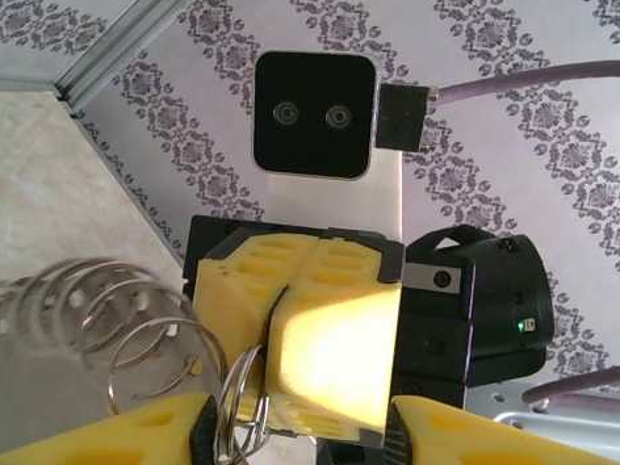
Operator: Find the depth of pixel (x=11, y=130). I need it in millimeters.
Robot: 546mm
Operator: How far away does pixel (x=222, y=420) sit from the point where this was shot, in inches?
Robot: 3.7in
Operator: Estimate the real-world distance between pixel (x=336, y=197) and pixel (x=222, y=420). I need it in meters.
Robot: 0.109m
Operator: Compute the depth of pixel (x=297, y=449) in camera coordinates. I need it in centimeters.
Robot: 64.8cm
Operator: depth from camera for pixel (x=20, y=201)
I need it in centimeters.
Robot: 50.0cm
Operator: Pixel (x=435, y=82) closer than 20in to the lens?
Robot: no
